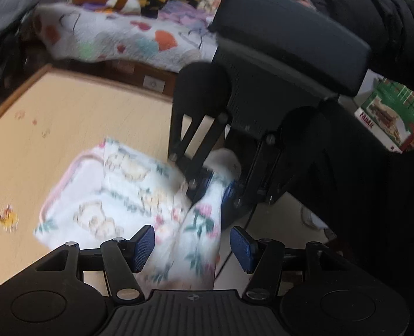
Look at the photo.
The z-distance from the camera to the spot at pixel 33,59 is 0.769 meters.
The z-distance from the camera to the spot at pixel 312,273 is 0.069 meters.
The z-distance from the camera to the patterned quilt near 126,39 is 0.778 meters.
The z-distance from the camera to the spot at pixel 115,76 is 1.113 meters.
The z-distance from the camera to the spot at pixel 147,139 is 0.325 meters.
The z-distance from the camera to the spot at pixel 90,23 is 0.720 meters.
